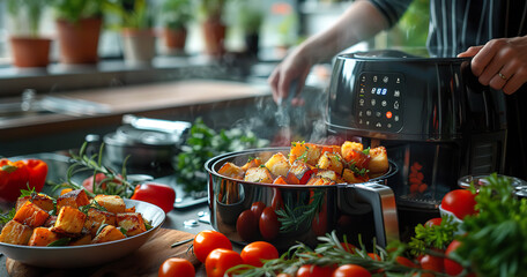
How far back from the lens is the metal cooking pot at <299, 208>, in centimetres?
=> That's 96.6 centimetres.
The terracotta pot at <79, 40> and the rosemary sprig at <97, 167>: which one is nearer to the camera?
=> The closer one is the rosemary sprig.
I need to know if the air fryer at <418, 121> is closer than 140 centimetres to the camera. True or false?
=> True.
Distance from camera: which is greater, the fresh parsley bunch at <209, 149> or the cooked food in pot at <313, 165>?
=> The fresh parsley bunch lies farther out.
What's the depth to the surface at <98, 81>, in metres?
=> The depth is 2.753 metres.
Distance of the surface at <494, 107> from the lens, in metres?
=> It's about 1.105 metres away.
